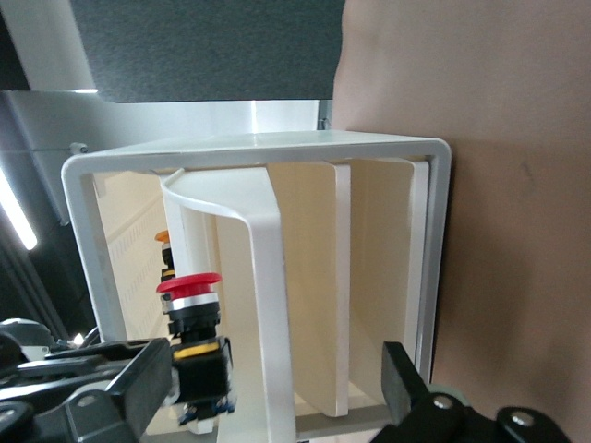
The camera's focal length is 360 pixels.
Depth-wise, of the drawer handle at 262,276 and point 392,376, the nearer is point 392,376.
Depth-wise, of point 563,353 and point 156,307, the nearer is point 563,353.
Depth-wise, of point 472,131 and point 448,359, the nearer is point 472,131.
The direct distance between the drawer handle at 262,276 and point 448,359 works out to 0.215 m.
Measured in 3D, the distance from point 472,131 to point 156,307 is 0.371 m.
